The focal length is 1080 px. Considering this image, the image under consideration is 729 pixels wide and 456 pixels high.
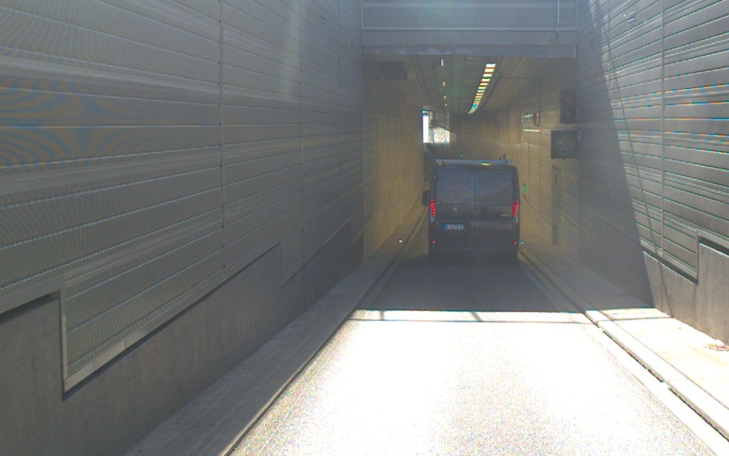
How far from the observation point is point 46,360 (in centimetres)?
533

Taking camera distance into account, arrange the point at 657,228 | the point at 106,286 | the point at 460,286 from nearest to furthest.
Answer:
the point at 106,286
the point at 657,228
the point at 460,286

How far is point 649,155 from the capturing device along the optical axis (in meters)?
15.4

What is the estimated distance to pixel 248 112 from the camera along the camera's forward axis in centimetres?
1055

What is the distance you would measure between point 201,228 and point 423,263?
15174 millimetres

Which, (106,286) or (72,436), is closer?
(72,436)

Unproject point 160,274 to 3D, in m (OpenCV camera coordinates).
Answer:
(-1.35, 0.30, 7.40)

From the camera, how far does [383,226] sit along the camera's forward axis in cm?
3108

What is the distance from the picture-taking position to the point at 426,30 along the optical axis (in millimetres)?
24137

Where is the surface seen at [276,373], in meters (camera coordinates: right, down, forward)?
(-0.74, 1.17, 9.29)

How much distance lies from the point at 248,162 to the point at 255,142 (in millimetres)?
495

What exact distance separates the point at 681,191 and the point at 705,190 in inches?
49.0

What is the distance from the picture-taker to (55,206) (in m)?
5.50

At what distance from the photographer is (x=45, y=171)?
212 inches

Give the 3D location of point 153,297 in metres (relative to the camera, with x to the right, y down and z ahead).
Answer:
(-1.37, 0.43, 7.24)

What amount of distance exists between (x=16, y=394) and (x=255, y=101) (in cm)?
626

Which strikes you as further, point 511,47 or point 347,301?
point 511,47

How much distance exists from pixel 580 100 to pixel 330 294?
9912mm

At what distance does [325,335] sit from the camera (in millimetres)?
11762

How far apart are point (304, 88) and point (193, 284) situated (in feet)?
21.5

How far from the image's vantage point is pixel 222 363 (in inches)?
366

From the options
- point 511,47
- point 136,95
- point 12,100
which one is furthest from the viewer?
point 511,47

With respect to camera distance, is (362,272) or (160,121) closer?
(160,121)
